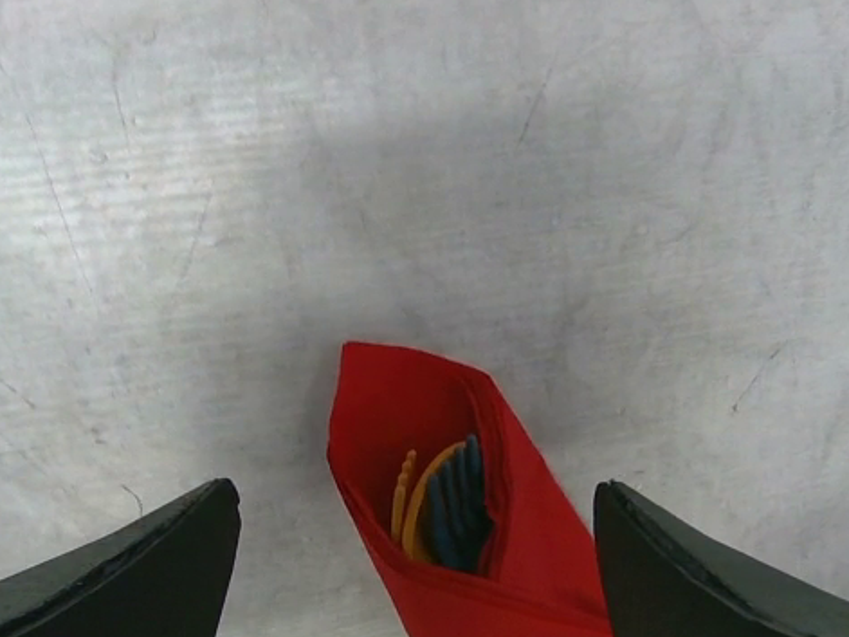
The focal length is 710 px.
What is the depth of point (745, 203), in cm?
18.9
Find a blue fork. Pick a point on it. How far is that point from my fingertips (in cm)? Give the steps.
Where the fingertips would meet: pixel (417, 494), depth ≈ 14.9 cm
Blue fork: pixel (458, 520), depth ≈ 18.5 cm
Forward = object depth - fingertip depth = 18.5 - 14.9 = 3.6 cm
Right of the fingertips ≈ 0.9 cm
Down from the fingertips ≈ 1.1 cm
Total distance = √(forward² + right² + down²) = √(3.6² + 0.9² + 1.1²) = 3.9 cm
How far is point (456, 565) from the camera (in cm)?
18.6
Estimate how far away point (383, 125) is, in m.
0.169
